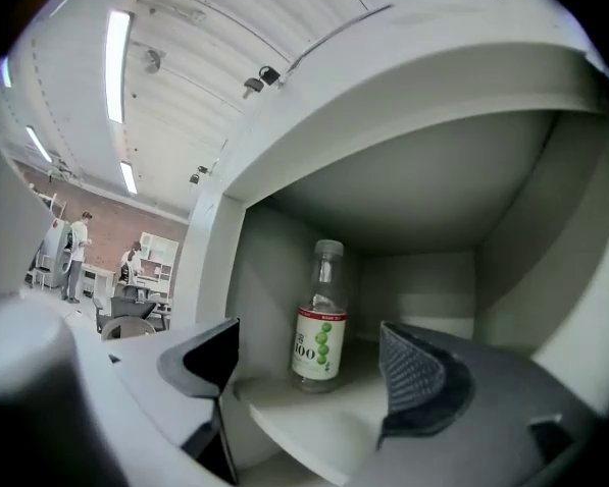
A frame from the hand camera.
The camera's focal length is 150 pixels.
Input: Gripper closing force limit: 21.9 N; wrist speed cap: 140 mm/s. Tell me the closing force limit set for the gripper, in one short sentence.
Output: The gripper's closing force limit is 21.9 N.
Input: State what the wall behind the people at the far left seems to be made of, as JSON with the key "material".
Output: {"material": "brick"}
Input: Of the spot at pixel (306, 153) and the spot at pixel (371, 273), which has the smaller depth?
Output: That's the spot at pixel (306, 153).
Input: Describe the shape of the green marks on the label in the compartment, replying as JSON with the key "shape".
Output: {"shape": "round"}
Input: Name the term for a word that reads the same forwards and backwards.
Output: A palindrome
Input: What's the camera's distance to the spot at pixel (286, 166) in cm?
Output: Estimated at 8.9 centimetres.
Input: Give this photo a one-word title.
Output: Reaching
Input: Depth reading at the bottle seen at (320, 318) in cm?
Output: I'd estimate 16.6 centimetres.
